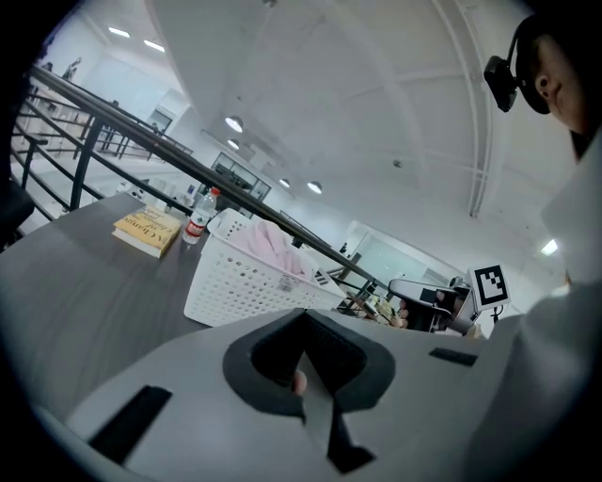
Question: Camera distance of pixel column 261, row 129, in meters? Return JSON.
Answer: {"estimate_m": 4.26}

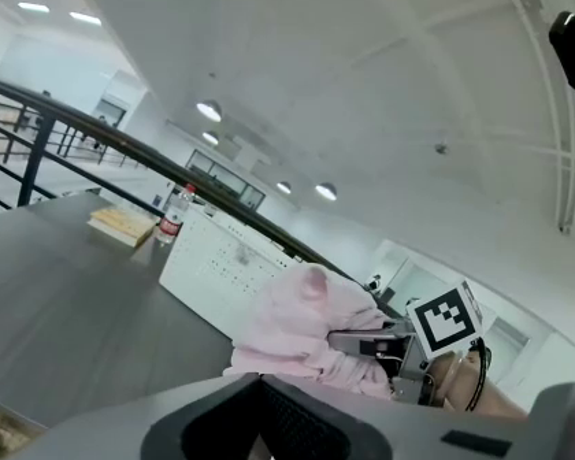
Question: Camera distance of pixel column 151, row 241, in meters? Return JSON.
Answer: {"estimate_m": 0.61}

